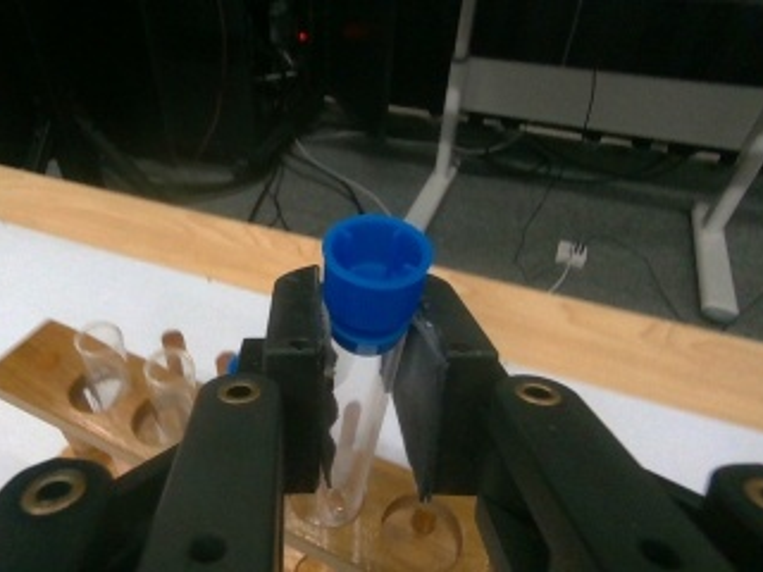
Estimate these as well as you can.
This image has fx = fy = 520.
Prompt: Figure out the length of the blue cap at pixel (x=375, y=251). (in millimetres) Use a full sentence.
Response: The physical length of the blue cap at pixel (x=375, y=251) comes to roughly 22 mm.

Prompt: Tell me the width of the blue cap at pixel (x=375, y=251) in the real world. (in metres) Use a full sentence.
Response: Side to side, the width of the blue cap at pixel (x=375, y=251) is about 0.015 m.

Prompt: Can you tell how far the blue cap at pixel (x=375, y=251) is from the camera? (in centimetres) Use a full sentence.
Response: Along the camera's viewing axis, the blue cap at pixel (x=375, y=251) is 8.8 cm out.

